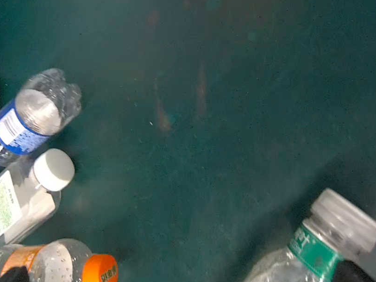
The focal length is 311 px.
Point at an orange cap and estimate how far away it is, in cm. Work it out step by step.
Pixel: (101, 274)
Opposite edges: (82, 275), (118, 275)
Size in the image = 118 - 82 = 36 px
Real size ≈ 3.2 cm
Distance = focal length × real size / size in the image = 311 × 3.2 / 36 = 27.6 cm
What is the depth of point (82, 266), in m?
0.284
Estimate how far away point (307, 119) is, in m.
0.251
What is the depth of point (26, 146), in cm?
34.1
